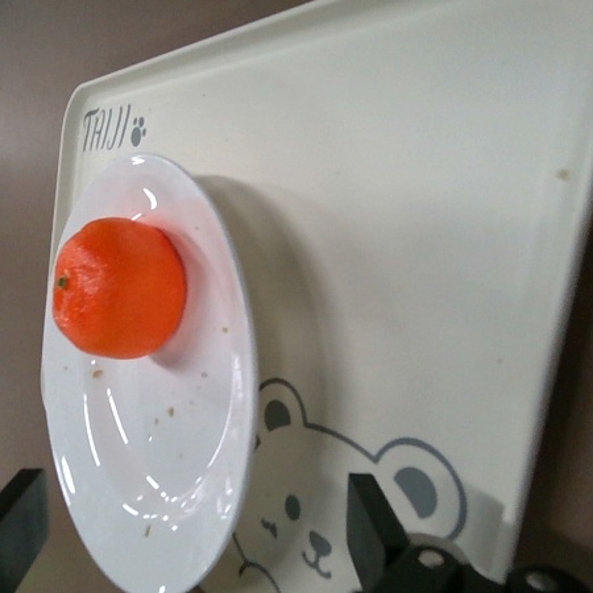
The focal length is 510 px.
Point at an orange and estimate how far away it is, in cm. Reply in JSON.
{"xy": [121, 287], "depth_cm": 24.4}
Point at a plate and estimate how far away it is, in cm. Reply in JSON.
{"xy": [146, 469], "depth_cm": 30.5}
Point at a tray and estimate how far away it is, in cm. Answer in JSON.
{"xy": [443, 244], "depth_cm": 16.7}
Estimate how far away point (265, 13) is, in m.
0.24
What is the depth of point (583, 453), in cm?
13.7
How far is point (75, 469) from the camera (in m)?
0.33
